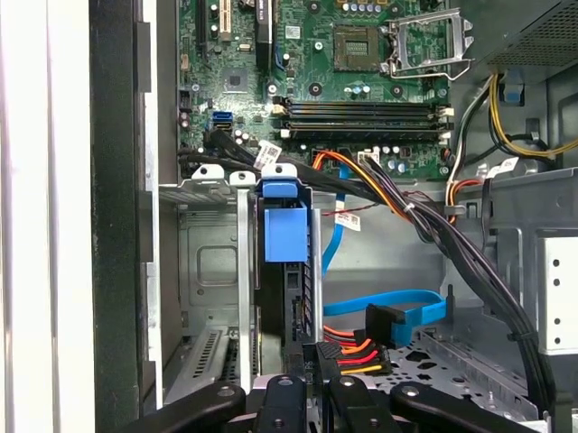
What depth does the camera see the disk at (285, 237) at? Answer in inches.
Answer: 6.9
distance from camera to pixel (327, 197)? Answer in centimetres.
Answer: 29.6
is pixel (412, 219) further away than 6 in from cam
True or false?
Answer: True
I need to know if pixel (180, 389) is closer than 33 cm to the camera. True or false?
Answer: True
